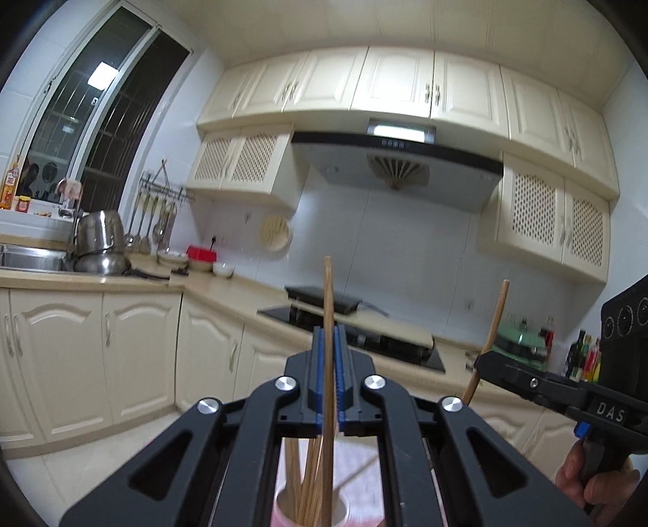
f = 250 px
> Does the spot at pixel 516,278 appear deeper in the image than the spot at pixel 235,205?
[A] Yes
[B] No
[B] No
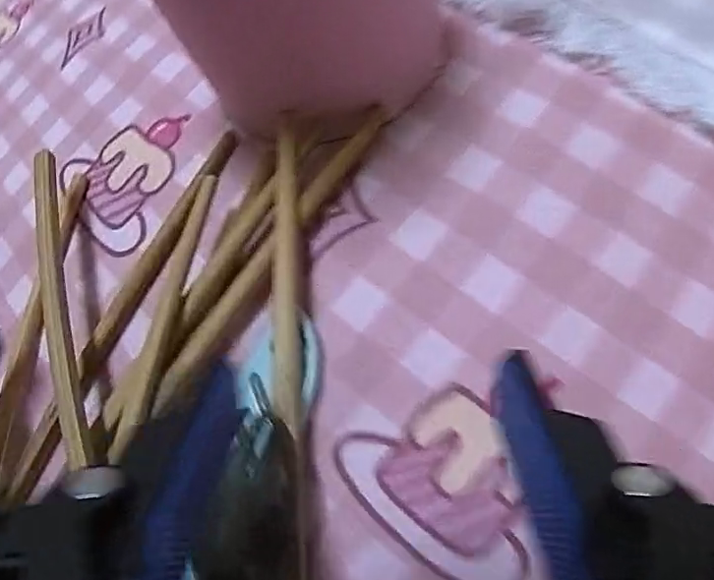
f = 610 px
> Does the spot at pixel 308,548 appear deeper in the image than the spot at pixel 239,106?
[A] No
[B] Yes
[A] No
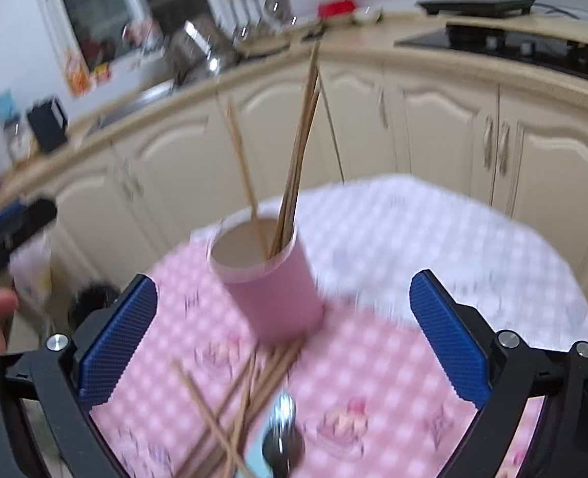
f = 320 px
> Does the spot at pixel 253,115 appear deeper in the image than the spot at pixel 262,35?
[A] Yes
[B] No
[B] No
